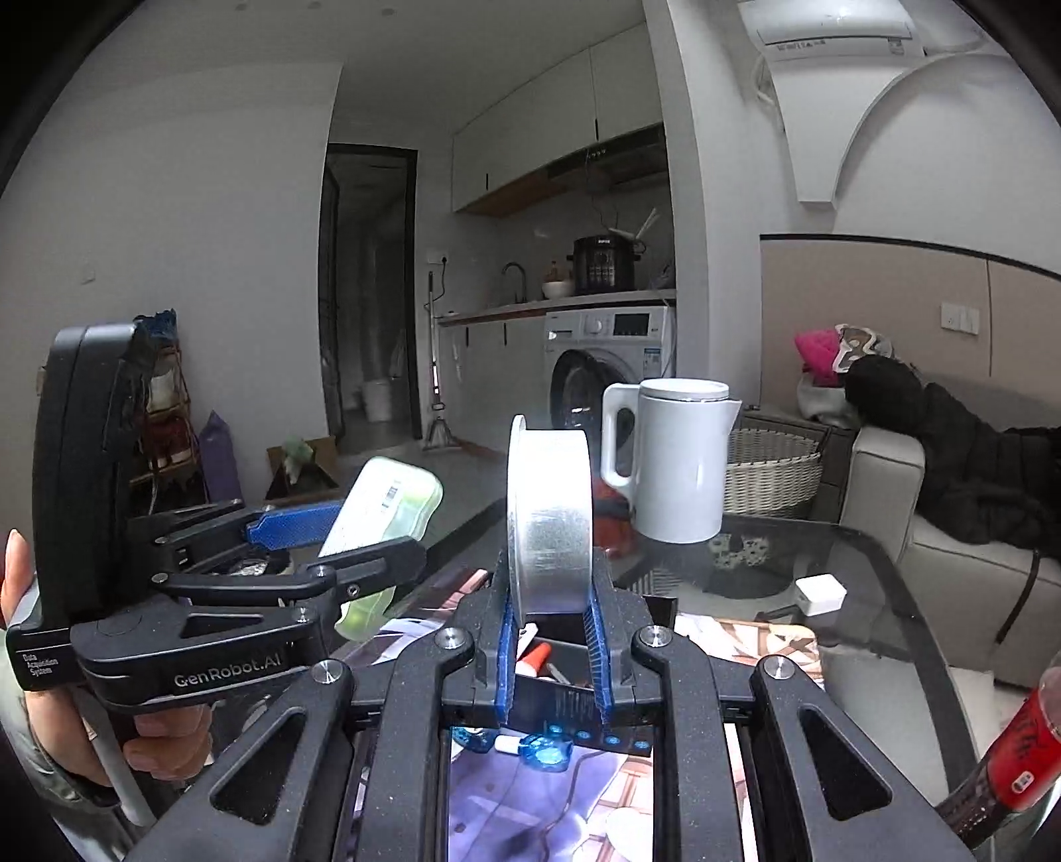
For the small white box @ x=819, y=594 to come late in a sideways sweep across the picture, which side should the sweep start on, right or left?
left
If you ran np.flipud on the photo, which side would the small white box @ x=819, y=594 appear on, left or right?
right
